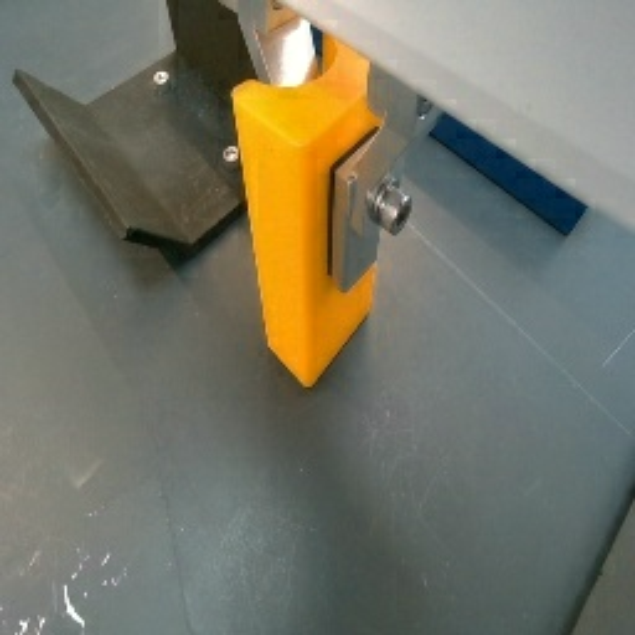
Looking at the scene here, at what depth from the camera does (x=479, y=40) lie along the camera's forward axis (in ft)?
0.211

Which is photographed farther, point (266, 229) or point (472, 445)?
point (472, 445)

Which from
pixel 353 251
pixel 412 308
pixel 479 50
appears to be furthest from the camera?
pixel 412 308

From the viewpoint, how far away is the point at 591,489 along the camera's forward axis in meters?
0.167

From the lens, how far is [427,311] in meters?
0.201

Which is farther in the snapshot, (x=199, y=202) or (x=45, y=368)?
(x=199, y=202)

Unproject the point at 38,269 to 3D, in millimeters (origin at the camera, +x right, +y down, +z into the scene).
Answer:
(-146, -19, 206)

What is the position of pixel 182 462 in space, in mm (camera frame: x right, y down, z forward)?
(-56, 47, 168)

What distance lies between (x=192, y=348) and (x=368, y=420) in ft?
0.291

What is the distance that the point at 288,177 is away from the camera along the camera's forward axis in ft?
0.390

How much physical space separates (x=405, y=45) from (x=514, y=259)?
17.3cm

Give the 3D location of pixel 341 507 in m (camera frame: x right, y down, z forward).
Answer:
(0.013, 0.060, 0.162)

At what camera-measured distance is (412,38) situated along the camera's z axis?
7.2cm

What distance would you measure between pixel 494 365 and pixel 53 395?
21.1 cm

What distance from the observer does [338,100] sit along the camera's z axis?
0.387ft

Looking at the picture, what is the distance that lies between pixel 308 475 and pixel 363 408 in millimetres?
34

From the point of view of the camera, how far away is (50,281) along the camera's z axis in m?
0.203

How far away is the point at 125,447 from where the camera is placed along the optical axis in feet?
0.557

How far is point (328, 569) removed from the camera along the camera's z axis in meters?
0.153

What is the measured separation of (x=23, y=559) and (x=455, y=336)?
0.202 meters

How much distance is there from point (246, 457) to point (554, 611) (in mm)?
130

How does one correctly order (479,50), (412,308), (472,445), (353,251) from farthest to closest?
(412,308) > (472,445) > (353,251) > (479,50)

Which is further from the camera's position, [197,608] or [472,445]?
[472,445]
